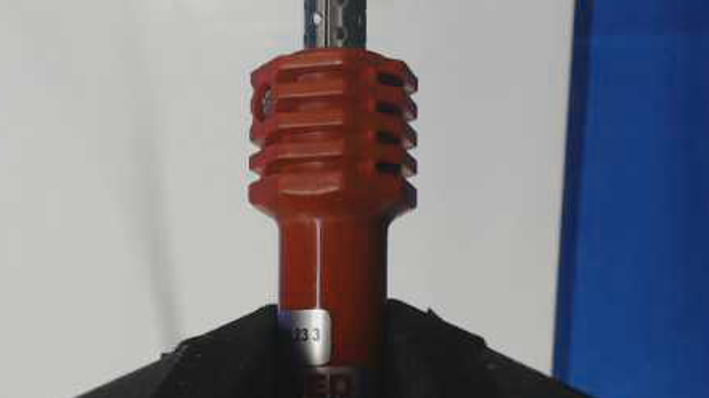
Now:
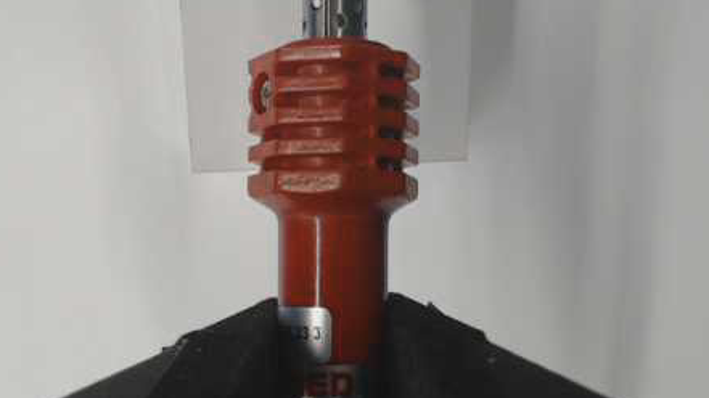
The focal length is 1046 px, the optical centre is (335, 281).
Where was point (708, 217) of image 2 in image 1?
[534, 45]
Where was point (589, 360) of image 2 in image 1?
[460, 150]
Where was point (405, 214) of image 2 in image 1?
hidden
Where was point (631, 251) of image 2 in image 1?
[483, 69]
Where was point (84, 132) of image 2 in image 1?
out of view
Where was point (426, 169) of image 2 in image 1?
hidden
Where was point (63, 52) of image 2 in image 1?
out of view
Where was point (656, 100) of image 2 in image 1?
out of view
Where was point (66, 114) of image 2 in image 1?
out of view
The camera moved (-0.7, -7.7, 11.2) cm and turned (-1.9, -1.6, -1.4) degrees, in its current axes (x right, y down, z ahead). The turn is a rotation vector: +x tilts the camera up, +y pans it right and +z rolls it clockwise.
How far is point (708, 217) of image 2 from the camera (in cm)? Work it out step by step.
Same point in image 1: (534, 45)
Lens distortion: small
Corrected for the turn = (534, 45) rotated by (1.9, 1.6, 1.4) degrees = (572, 12)
Parallax in y = 12 - 217 = -205 px
Pixels from centre = 12 - 281 = -269 px
Depth = (focal length · move down - pixels from centre · move ahead) / parallax = (1046 · (-7.7) - (-269) · 11.2) / (-205) = (-8054.2 - (-3012.8)) / (-205) = -5041.4 / (-205) = 24.6 cm
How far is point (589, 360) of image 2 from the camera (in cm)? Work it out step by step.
Same point in image 1: (460, 150)
Lens distortion: small
Corrected for the turn = (460, 150) rotated by (1.9, 1.6, 1.4) degrees = (494, 118)
Parallax in y = 118 - 360 = -242 px
Pixels from centre = 118 - 281 = -163 px
Depth = (focal length · move down - pixels from centre · move ahead) / parallax = (1046 · (-7.7) - (-163) · 11.2) / (-242) = (-8054.2 - (-1825.6)) / (-242) = -6228.6 / (-242) = 25.7 cm
